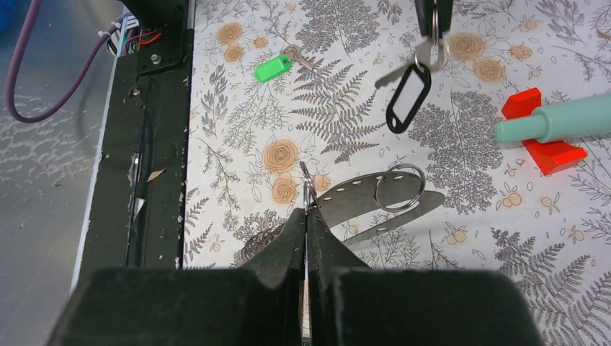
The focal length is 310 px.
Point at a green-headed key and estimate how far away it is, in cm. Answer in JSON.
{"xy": [277, 66], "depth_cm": 38.4}
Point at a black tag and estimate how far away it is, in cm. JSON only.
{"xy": [410, 94], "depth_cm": 18.4}
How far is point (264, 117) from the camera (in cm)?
36.7
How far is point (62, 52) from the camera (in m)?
0.502
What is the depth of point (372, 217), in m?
0.297
